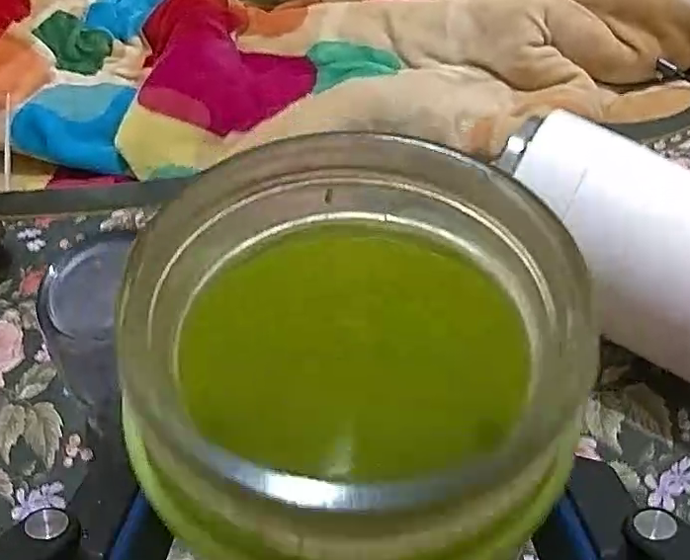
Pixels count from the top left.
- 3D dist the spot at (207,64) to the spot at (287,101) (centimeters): 8.5
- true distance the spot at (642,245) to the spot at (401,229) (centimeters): 17.5
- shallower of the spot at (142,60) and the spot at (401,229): spot at (401,229)
